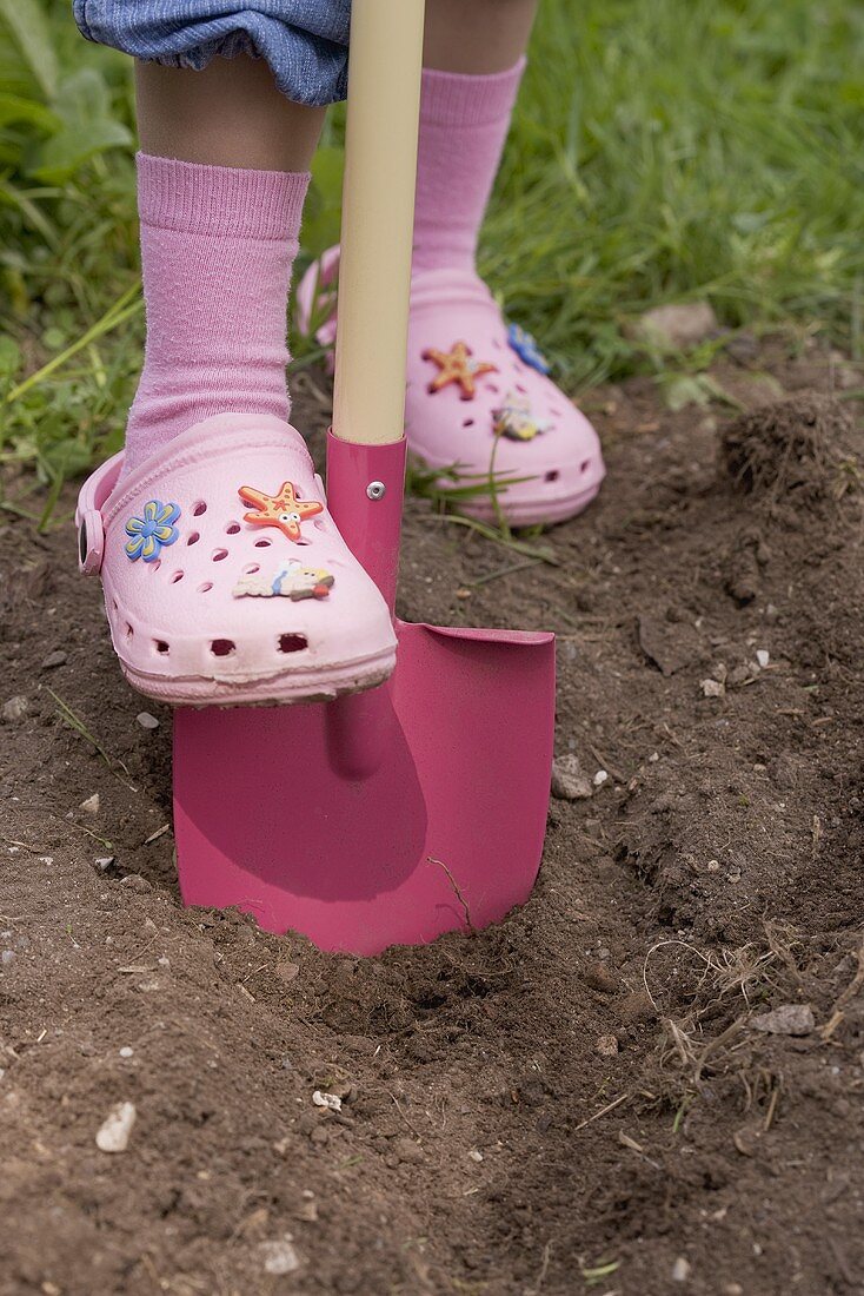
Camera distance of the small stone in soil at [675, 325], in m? Roughly 1.145 m
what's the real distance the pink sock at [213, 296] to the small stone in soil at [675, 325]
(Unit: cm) Roughly 44.2 cm
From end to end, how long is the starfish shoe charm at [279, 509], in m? Roughly 0.030 m
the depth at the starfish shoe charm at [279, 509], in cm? Roughly 74.6 cm
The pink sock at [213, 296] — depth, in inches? Roughly 29.8 in
